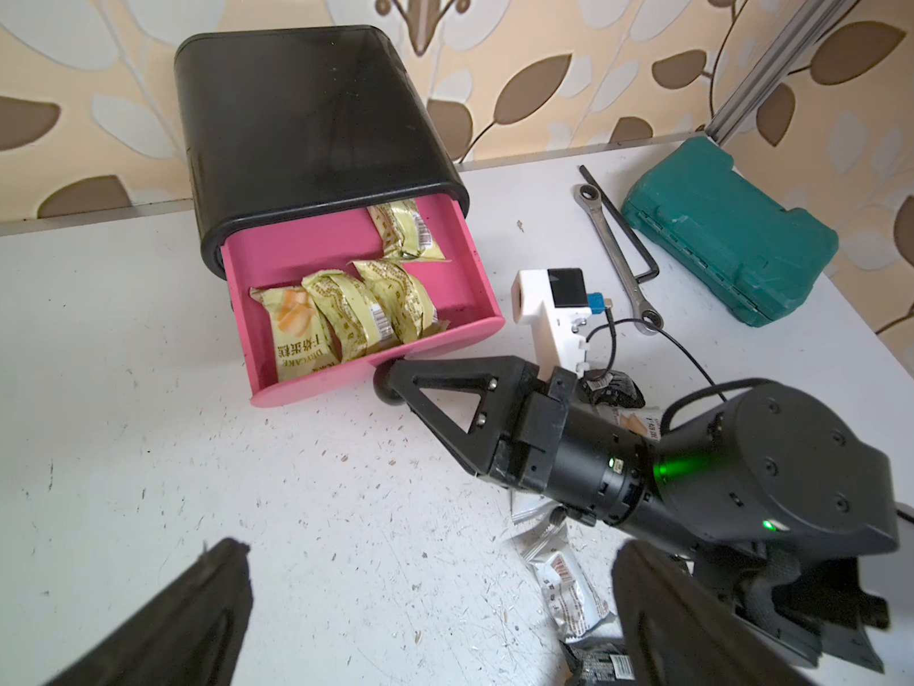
Q: lateral offset of the frontmost yellow-green packet near (343, 298) from the end effector's fingertips. Measure in metres. Return JSON. Positive means right.
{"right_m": -0.065}
fingertips to the frontmost yellow-green packet near (343, 298), forward component along the tool axis only? Measure in metres. Return JSON.
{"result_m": 0.192}
Determine if the end effector, advanced 0.093 metres along its pointing direction, would still be short of the white packet near (576, 606). Return JSON.
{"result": true}
Left/right offset of the white packet near (576, 606) with respect to the end effector? Measure in metres. Return JSON. Positive means right.
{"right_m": 0.124}
What is the up/down distance the TCP must travel in the tool frame to align with the white packet near (576, 606)? Measure in metres. Return JSON. Count up as positive.
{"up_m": -0.258}
